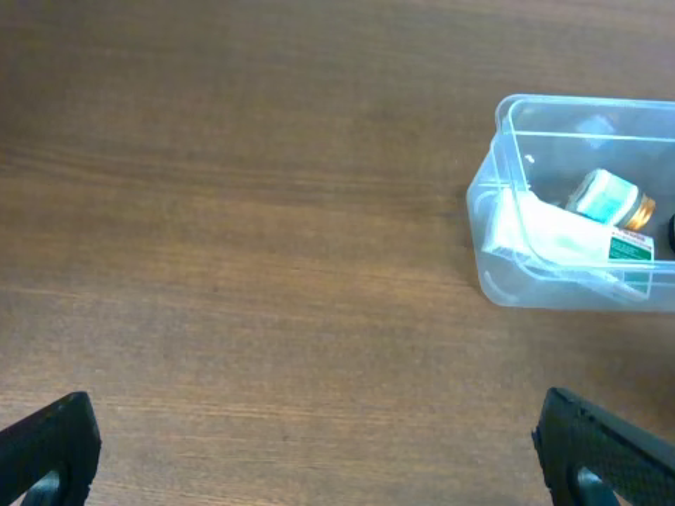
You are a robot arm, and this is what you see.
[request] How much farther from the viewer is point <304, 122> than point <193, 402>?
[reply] That's about 0.116 m.
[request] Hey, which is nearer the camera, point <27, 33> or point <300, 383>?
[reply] Closer: point <300, 383>
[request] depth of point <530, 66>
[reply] The camera is 0.483 m from point <530, 66>.
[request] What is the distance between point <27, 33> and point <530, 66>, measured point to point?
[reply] I'd say 0.508 m.
